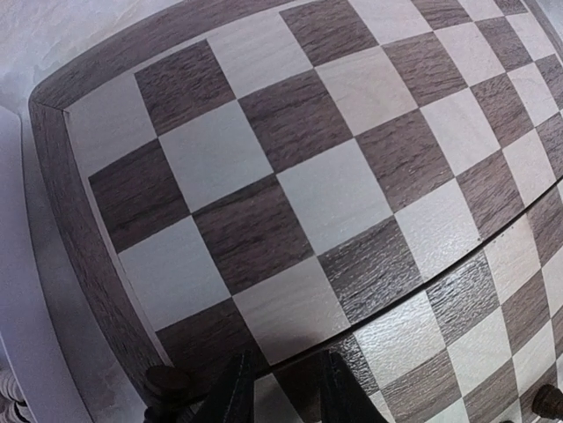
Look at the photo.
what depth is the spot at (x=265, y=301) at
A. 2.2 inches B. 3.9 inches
B
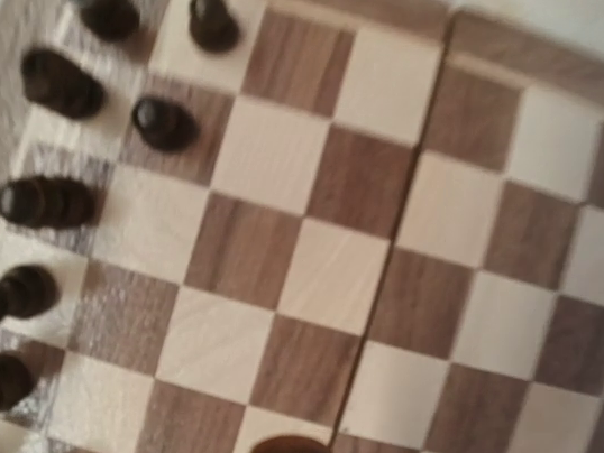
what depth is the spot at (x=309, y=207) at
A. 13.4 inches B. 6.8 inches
B
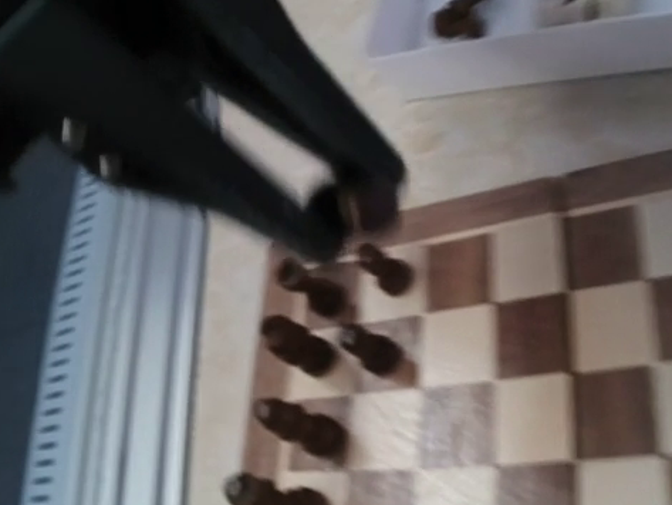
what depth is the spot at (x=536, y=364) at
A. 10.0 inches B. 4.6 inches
A
